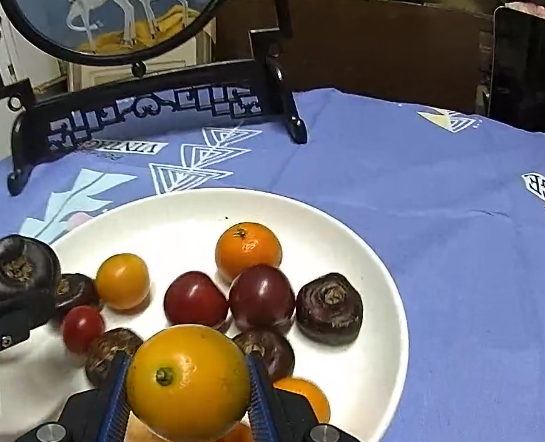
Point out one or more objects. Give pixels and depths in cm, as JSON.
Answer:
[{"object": "yellow-orange kumquat", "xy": [188, 386], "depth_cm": 8.7}]

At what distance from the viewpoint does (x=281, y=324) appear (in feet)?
0.692

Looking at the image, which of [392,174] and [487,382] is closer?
[487,382]

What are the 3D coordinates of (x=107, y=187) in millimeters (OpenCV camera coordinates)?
(-180, -40, 397)

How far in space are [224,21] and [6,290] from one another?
3.928ft

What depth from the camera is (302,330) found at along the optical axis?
8.94 inches

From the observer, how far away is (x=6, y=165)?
48.5 centimetres

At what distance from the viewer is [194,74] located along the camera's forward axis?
469 millimetres

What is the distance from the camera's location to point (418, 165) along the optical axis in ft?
1.352

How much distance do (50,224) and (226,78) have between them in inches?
11.41

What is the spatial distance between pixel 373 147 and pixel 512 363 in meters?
0.304

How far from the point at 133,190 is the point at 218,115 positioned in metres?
0.184

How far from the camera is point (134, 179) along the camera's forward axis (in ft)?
1.343

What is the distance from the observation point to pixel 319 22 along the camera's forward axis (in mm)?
1042

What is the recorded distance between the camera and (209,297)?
0.687 ft

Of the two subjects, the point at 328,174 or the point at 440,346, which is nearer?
the point at 440,346

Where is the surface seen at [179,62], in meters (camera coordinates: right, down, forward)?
(-0.286, -0.539, 1.195)

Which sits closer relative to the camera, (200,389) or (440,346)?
(200,389)
